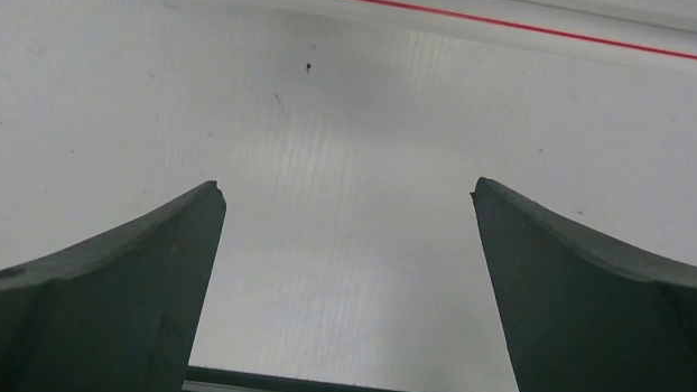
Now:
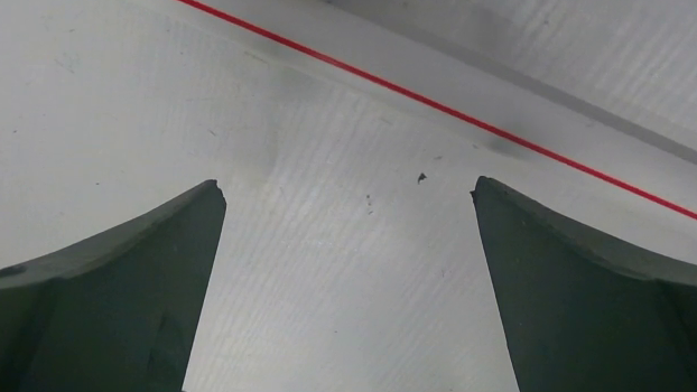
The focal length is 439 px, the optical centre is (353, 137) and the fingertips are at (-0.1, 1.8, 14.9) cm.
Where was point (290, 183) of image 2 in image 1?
[218, 103]
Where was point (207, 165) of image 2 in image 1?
[153, 106]
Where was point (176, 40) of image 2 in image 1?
[113, 7]
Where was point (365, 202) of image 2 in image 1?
[276, 101]
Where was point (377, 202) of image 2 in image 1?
[284, 98]
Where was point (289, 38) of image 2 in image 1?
out of view
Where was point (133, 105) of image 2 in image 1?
[90, 71]
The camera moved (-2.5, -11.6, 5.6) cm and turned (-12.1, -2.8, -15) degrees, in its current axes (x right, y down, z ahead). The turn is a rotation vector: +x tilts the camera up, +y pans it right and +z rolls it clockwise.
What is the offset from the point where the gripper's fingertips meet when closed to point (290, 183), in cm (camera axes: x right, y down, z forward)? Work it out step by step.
Same point in image 1: (218, 103)
Lens distortion: small
Corrected for the turn = (218, 103) rotated by (12.1, 2.8, 15) degrees = (261, -24)
Shift in y = -24 - 183 = -207 px
Pixels from centre = -24 - 137 = -161 px
Depth = (focal length * move down - pixels from centre * move ahead) / shift = (439 * (-11.6) - (-161) * 5.6) / (-207) = (-5092.4 - (-901.6)) / (-207) = -4190.8 / (-207) = 20.2 cm
Right of the camera = (x - centre x) * depth / focal length = (290 - 353) * 20.2 / 439 = -2.9 cm
Down from the camera = (y - centre y) * depth / focal length = (183 - 137) * 20.2 / 439 = 2.1 cm
Offset = (right, down, depth) - fingertips = (-2.9, 2.1, 20.2) - (-0.1, 1.8, 14.9) = (-2.8, 0.3, 5.3) cm
Between the fingers? no
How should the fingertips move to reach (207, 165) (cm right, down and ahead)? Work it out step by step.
Same point in image 1: (153, 106)
Lens distortion: small
Corrected for the turn = (153, 106) rotated by (12.1, 2.8, 15) degrees = (196, -38)
Shift in y = -38 - 165 = -203 px
Pixels from centre = -38 - 137 = -175 px
Depth = (focal length * move down - pixels from centre * move ahead) / shift = (439 * (-11.6) - (-175) * 5.6) / (-203) = (-5092.4 - (-980)) / (-203) = -4112.4 / (-203) = 20.3 cm
Right of the camera = (x - centre x) * depth / focal length = (207 - 353) * 20.3 / 439 = -6.8 cm
Down from the camera = (y - centre y) * depth / focal length = (165 - 137) * 20.3 / 439 = 1.3 cm
Offset = (right, down, depth) - fingertips = (-6.8, 1.3, 20.3) - (-0.1, 1.8, 14.9) = (-6.7, -0.5, 5.4) cm
Between the fingers? no
